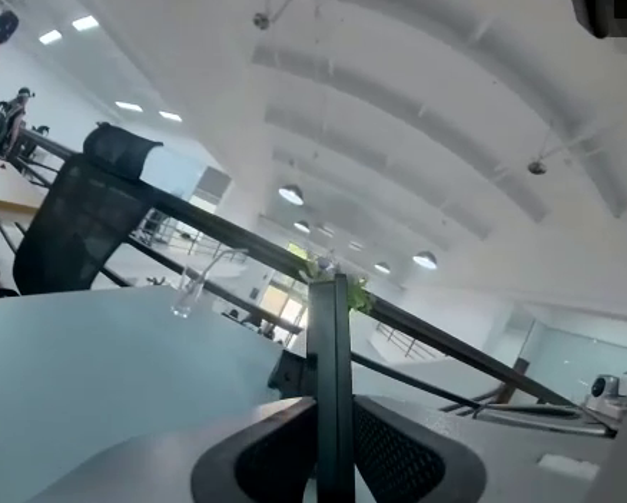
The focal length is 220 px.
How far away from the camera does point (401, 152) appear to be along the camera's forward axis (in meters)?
3.71

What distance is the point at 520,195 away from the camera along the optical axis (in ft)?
8.86

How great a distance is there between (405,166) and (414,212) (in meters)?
1.27

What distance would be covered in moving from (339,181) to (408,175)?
6.043ft

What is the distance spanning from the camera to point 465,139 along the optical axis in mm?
2670

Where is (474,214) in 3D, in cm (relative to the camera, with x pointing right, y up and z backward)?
(317.5, 85.3, -368.4)

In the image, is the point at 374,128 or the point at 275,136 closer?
the point at 374,128

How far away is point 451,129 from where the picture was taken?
268.6 centimetres

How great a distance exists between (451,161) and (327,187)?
337.5 centimetres

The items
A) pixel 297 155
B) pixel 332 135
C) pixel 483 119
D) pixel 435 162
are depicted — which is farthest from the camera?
pixel 297 155

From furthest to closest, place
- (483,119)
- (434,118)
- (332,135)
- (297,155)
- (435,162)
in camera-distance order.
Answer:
(297,155), (332,135), (435,162), (434,118), (483,119)

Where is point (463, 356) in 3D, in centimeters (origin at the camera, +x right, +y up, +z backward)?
(59.0, -39.9, -66.8)

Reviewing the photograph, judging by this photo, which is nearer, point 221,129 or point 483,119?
point 483,119

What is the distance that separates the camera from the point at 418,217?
15.874 ft

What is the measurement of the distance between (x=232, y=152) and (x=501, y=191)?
535.6 centimetres

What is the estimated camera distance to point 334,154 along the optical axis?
464.8cm

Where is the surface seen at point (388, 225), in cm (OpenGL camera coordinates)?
(205.7, 75.0, -579.1)

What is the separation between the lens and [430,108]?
2.61 m

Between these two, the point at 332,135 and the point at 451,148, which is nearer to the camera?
the point at 451,148

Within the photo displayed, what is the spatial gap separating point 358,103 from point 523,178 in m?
2.85

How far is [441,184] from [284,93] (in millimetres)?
3414

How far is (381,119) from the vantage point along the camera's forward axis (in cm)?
331.1

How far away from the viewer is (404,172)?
4.10m
